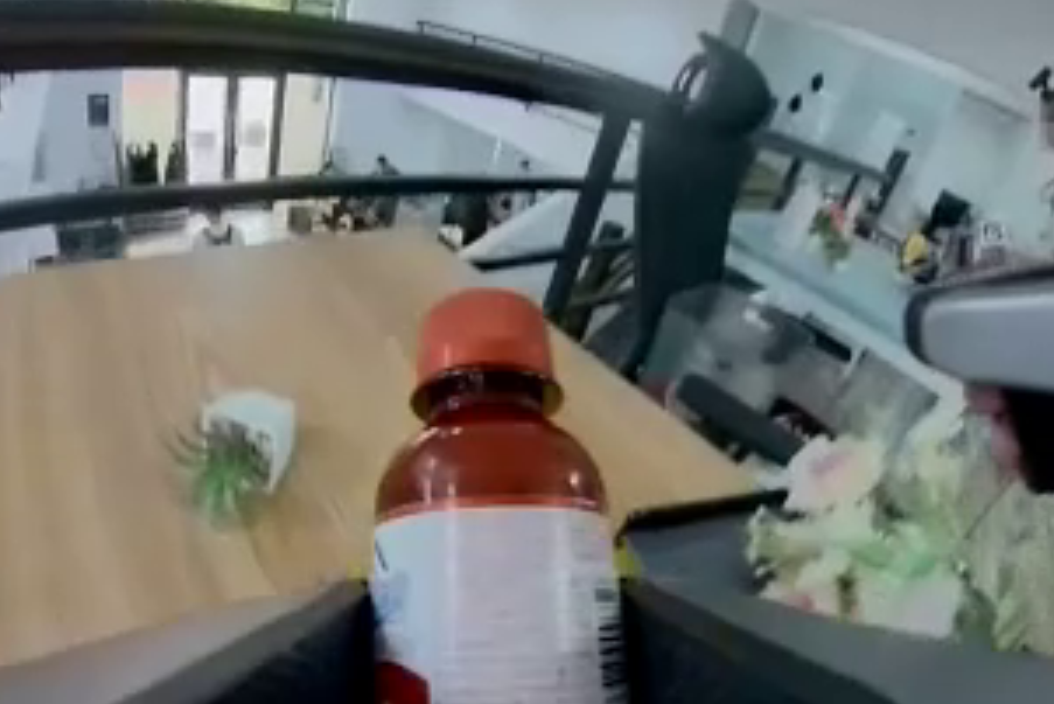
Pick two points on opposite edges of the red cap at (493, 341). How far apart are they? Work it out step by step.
Real size ≈ 2.6 cm
Edges: (416, 344), (546, 340)
Apparent size = √((546 - 416)² + (344 - 340)²) = 130 px
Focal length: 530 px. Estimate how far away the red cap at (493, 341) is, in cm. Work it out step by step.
Distance = focal length × real size / apparent size = 530 × 2.6 / 130 = 10.6 cm
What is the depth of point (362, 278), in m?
0.60
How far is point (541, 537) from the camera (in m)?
0.08
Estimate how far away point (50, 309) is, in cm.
41.0
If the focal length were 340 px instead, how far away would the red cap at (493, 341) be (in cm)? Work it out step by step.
Distance = focal length × real size / apparent size = 340 × 2.6 / 130 = 6.8 cm
